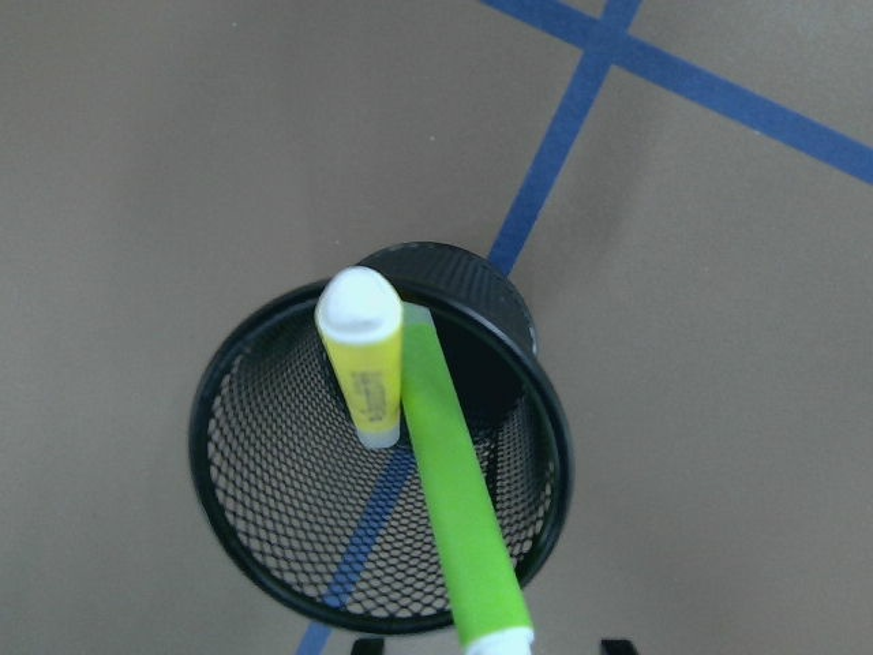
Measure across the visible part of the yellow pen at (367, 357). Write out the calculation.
Actual size ≈ 1.5 cm
Edges: (329, 357), (401, 357)
Apparent size = 401 − 329 = 72 px
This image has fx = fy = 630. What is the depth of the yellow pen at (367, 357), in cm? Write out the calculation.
Distance from the camera = focal length × actual size / apparent size = 630 × 1.5 / 72 = 13.1 cm
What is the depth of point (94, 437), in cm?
26.2
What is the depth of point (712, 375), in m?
0.229
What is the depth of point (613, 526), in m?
0.247
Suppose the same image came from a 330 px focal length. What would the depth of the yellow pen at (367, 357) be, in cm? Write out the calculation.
Distance from the camera = focal length × actual size / apparent size = 330 × 1.5 / 72 = 6.9 cm
